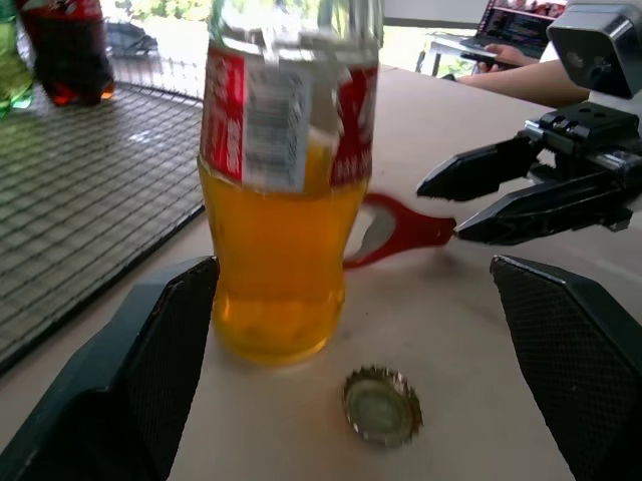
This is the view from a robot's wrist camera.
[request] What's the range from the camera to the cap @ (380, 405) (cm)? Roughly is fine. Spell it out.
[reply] Fourteen centimetres.
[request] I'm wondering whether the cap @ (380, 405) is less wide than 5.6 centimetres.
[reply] Yes.
